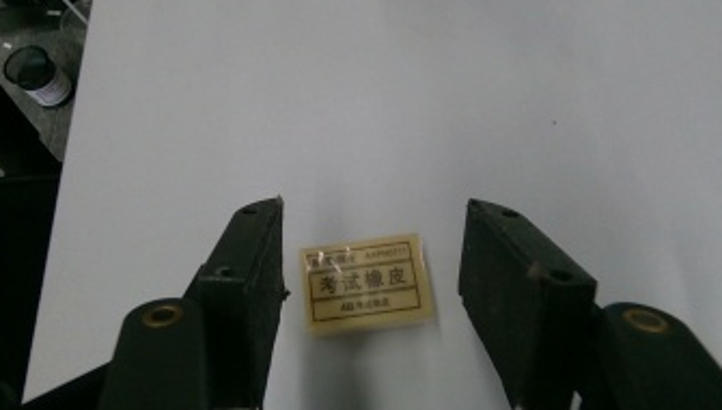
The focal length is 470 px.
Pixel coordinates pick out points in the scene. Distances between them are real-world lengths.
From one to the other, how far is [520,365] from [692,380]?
2.4 cm

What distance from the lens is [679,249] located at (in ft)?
0.447

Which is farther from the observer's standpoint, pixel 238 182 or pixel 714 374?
pixel 238 182

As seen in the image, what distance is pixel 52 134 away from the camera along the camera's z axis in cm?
92.9

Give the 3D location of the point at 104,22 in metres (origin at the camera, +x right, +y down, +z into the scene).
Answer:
(-0.099, -0.070, 0.172)

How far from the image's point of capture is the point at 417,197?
143mm

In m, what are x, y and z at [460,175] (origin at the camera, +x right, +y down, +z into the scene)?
(0.030, -0.009, 0.146)

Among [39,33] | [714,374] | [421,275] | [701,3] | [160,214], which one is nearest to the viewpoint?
[714,374]

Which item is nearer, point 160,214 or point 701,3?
point 160,214

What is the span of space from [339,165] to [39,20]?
1.239m

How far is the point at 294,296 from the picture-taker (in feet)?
0.439

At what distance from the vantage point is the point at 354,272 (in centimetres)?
12.3

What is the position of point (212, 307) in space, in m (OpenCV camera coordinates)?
(-0.023, 0.016, 0.071)

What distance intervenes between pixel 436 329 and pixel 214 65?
4.56 inches

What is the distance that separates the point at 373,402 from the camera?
124 mm

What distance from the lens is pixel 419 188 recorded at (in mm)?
144

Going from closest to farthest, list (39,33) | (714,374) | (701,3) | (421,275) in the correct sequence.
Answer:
(714,374)
(421,275)
(701,3)
(39,33)

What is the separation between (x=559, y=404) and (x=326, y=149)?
0.321 feet

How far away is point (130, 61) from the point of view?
16.5 centimetres

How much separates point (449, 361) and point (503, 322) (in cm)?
4.7

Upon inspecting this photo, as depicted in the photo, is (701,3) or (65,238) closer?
(65,238)

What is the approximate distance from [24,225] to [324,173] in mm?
230

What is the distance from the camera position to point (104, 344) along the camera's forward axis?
0.130 meters
